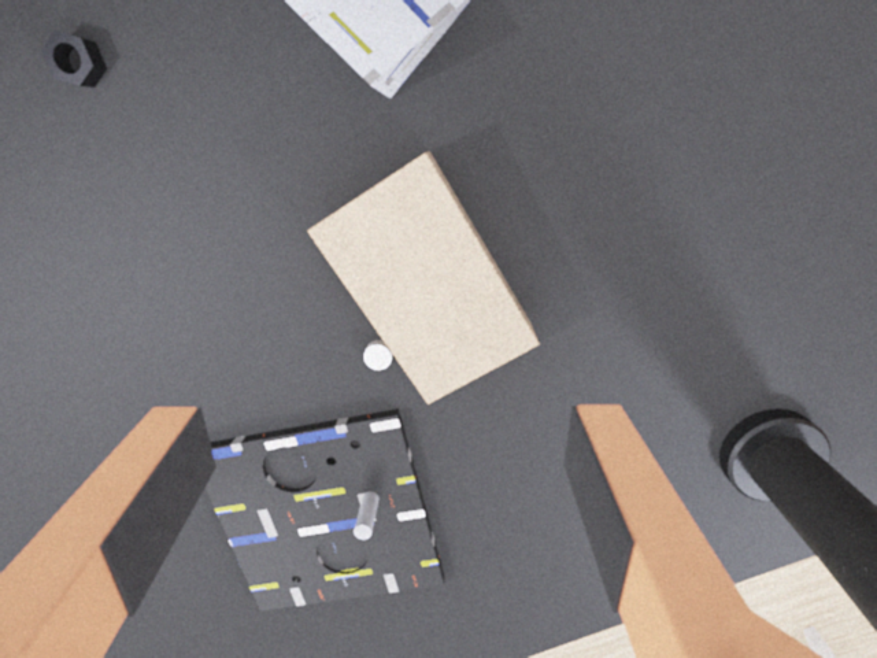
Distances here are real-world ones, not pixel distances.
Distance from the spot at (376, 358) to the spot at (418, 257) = 12 centimetres
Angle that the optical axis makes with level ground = 70 deg
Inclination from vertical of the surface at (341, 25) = 47 deg
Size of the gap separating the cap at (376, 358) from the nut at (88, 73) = 29 centimetres
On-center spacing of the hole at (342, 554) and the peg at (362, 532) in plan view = 8 centimetres
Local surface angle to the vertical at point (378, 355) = 89 deg
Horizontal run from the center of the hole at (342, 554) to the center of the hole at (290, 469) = 11 centimetres
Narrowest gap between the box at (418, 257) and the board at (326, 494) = 4 centimetres
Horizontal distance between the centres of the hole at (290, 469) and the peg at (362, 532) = 8 centimetres
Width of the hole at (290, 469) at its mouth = 5 centimetres
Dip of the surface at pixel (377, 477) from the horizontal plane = 0 deg
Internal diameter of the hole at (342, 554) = 5 centimetres
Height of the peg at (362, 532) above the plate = 5 centimetres
